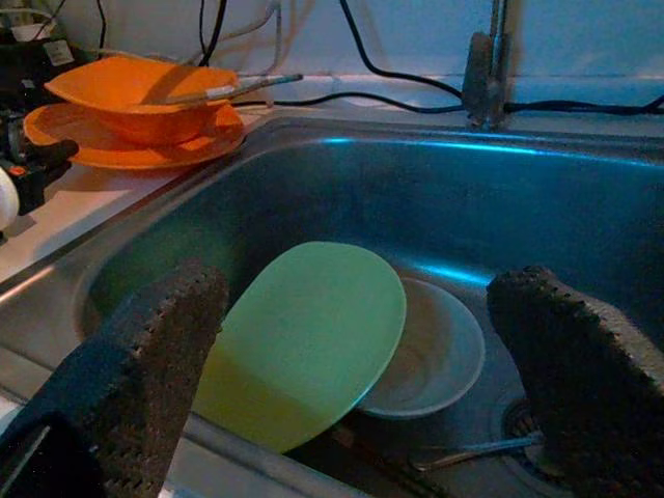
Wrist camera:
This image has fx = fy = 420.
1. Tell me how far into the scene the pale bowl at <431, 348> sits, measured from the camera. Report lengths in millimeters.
376
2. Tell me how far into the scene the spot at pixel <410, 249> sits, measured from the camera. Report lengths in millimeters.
497
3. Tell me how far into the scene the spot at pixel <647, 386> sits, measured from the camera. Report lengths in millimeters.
60
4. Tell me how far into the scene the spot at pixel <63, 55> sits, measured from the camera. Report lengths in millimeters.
679
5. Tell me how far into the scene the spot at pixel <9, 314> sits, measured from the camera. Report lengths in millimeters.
268
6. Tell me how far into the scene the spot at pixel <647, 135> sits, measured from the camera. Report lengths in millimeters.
378
